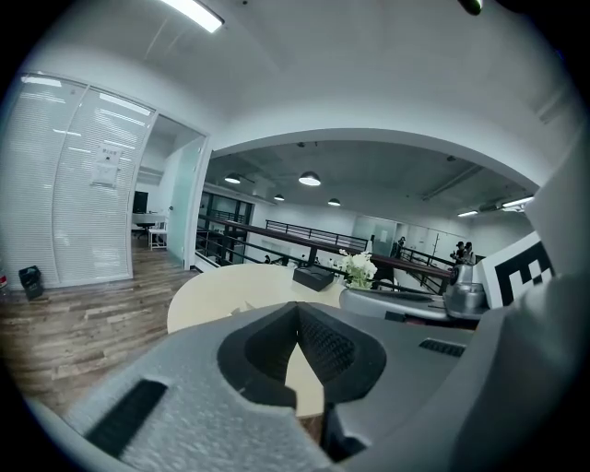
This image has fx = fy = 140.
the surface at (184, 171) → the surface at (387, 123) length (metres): 3.07
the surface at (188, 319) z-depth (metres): 0.36
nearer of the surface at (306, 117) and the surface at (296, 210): surface at (306, 117)
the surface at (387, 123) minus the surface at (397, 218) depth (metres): -4.38
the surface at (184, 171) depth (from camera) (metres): 2.03
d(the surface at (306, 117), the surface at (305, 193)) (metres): 5.49
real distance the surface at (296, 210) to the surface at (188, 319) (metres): 7.27
